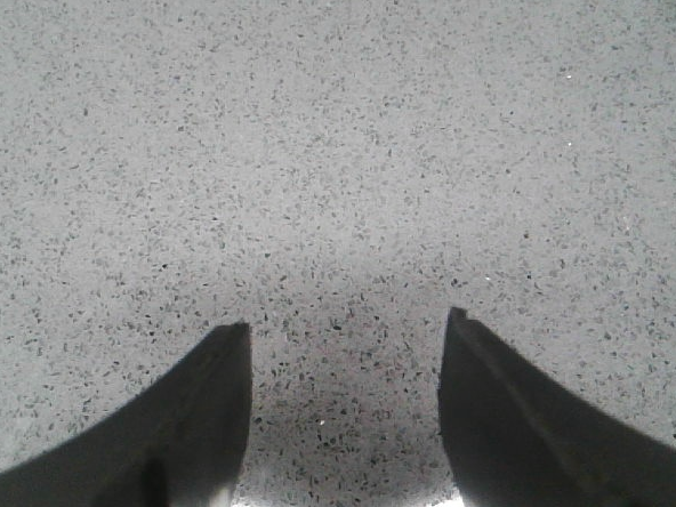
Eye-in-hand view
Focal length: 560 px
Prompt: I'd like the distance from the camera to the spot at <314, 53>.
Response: About 29cm from the camera.

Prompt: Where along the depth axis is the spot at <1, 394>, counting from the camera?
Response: 24cm from the camera.

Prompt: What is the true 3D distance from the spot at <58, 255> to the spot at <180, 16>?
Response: 14cm or so.

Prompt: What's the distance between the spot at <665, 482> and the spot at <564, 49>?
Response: They're about 27cm apart.

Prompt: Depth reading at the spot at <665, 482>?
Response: Around 6cm.

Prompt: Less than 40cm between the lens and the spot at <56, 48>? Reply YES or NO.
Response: YES

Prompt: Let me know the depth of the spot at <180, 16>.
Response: Depth: 30cm.

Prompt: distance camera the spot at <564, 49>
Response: I'd estimate 29cm.

